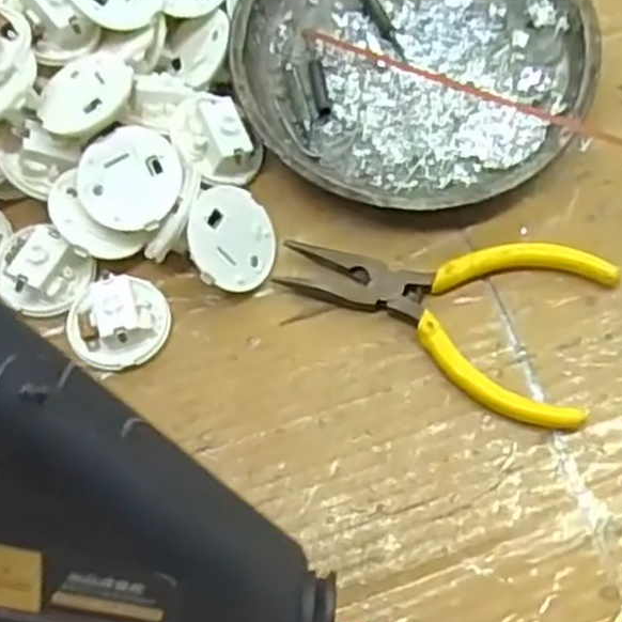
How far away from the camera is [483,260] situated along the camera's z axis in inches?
12.38

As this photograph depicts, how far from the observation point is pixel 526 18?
1.198 ft

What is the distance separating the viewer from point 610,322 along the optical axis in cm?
30.9

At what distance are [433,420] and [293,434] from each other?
0.051 metres

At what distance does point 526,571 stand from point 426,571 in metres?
0.033

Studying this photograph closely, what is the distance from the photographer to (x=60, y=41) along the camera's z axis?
0.339m

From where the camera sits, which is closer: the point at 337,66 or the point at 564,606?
the point at 564,606

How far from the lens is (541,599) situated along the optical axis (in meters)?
0.267

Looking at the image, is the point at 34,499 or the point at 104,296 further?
the point at 104,296

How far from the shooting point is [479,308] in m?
0.313

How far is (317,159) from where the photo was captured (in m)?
0.343

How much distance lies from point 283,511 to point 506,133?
177mm

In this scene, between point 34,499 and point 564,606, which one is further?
point 564,606

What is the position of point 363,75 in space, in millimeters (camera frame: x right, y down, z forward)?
(22, -98, 360)

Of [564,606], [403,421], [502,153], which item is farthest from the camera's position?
[502,153]

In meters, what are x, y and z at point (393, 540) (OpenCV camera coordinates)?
(0.028, 0.079, 0.277)

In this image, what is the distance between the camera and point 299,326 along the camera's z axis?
1.036 ft

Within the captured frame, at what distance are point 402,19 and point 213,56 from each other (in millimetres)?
84

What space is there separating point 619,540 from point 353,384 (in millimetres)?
107

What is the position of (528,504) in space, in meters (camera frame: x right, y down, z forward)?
(0.076, 0.067, 0.280)

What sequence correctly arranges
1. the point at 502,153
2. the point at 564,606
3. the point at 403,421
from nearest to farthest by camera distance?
the point at 564,606, the point at 403,421, the point at 502,153

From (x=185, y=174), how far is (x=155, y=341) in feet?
0.209

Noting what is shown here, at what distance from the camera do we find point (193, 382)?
0.309 metres
